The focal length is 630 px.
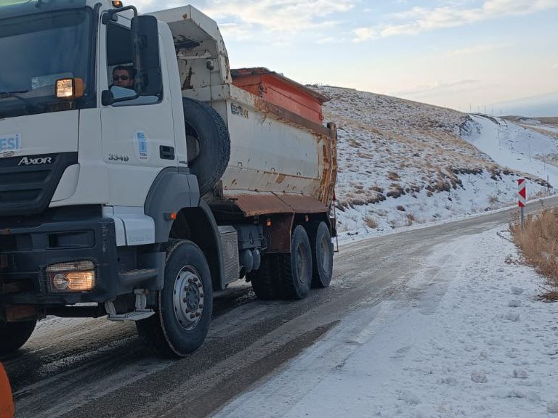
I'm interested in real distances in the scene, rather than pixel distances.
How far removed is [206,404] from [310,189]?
21.1 ft

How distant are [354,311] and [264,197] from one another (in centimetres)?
186

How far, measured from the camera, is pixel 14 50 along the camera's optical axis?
4809 mm

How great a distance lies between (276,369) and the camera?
515 centimetres

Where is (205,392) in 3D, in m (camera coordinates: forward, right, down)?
(4.58, -0.54, 1.35)

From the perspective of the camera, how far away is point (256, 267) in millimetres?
7949

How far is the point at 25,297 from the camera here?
4.53 m

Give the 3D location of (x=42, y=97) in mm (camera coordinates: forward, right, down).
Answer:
(4550, -1749, -825)

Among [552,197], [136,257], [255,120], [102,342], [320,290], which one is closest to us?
[136,257]

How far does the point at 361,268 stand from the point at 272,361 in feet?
22.7

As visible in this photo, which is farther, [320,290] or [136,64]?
[320,290]

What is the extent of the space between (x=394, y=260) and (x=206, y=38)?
7.37 meters

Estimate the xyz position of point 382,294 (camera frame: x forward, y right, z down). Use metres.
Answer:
(8.90, 1.45, 1.20)

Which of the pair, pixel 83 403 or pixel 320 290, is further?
pixel 320 290

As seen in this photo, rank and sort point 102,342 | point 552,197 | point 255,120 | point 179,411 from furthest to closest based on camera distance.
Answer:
1. point 552,197
2. point 255,120
3. point 102,342
4. point 179,411

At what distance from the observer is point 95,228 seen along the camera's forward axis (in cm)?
444

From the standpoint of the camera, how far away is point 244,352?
5.80 m

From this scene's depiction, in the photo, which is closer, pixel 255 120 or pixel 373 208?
pixel 255 120

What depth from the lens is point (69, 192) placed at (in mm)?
4483

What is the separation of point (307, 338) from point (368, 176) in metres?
28.3

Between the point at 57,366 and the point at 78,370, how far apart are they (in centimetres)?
27

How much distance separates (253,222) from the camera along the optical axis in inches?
312

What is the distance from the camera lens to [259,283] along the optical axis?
9004mm
